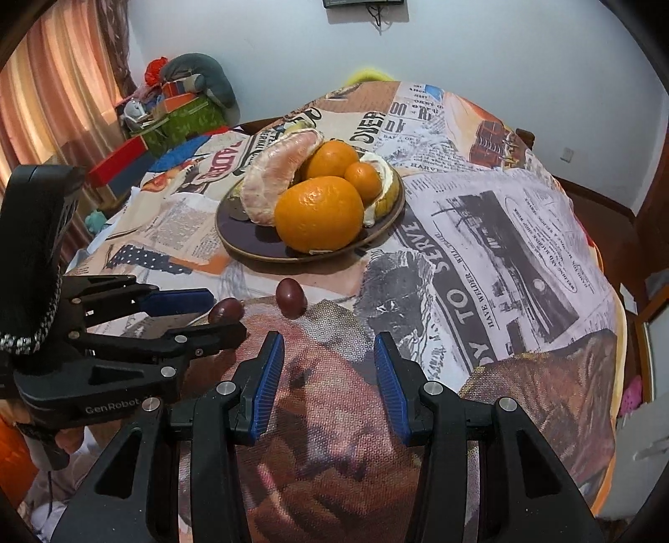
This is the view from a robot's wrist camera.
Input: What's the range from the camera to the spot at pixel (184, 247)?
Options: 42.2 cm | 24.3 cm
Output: 24.3 cm
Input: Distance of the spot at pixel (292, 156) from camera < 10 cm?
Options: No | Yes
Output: No
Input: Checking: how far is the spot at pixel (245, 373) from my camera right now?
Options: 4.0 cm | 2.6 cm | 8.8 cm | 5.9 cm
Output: 8.8 cm
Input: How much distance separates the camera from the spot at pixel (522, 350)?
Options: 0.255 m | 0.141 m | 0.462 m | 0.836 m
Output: 0.141 m
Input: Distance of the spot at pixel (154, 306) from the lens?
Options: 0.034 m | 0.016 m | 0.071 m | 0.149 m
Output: 0.149 m
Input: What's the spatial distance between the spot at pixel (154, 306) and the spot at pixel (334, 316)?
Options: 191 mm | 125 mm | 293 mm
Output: 125 mm
